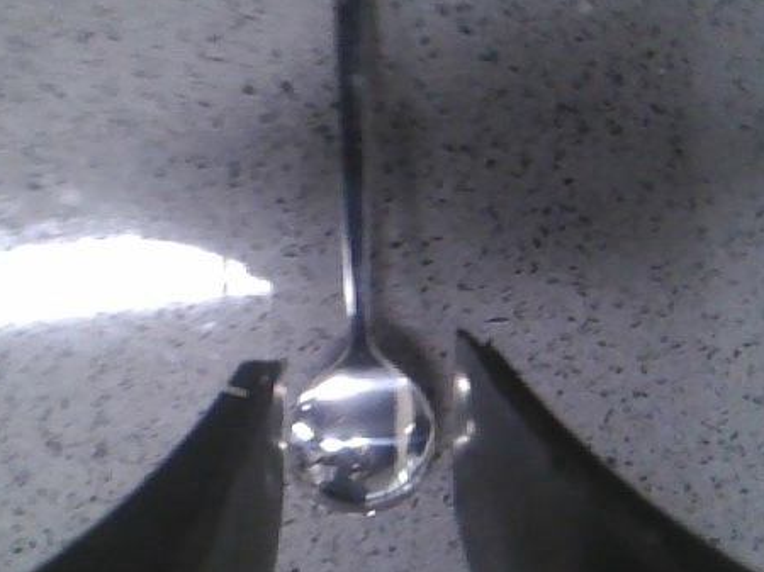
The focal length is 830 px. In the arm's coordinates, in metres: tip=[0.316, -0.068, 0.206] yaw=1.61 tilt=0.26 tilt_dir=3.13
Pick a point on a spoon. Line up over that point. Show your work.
Spoon: pixel (364, 418)
Where the gripper would land: (369, 282)
Offset right in the image ≈ -0.002 m
Offset up in the image ≈ -0.035 m
Image right, in the arm's axes = (cos(yaw), sin(yaw)) = (cos(1.61), sin(1.61)) = (-0.039, 0.999)
Image up, in the arm's axes = (-sin(yaw), cos(yaw)) = (-0.999, -0.039)
Move = offset right * image right + offset up * image up = -0.002 * (-0.039, 0.999) + (-0.035) * (-0.999, -0.039) = (0.035, -0.001) m
New position = tip + move = (0.316, -0.068) + (0.035, -0.001) = (0.351, -0.069) m
Distance to move = sqrt(0.035^2 + (-0.001)^2) = 0.035 m
Lined up before moving (within 0.02 m)? 0.035 >= 0.02, so no
